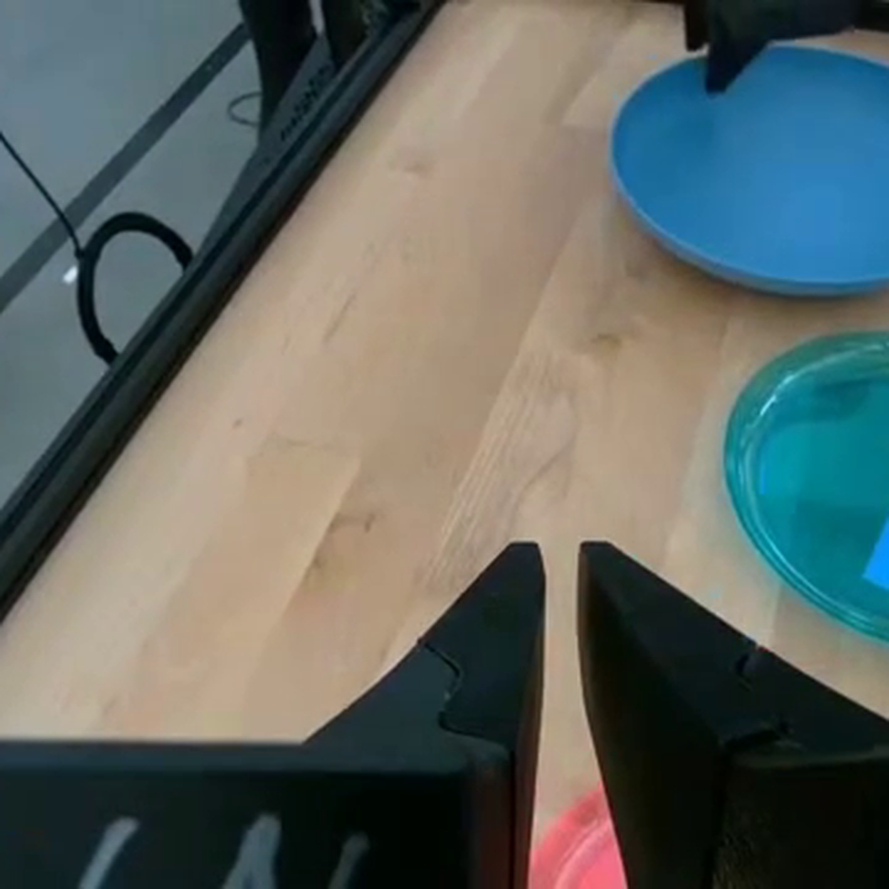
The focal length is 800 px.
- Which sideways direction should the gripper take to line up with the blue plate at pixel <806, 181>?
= right
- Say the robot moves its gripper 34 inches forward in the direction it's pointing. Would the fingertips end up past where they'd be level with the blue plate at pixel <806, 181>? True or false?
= true
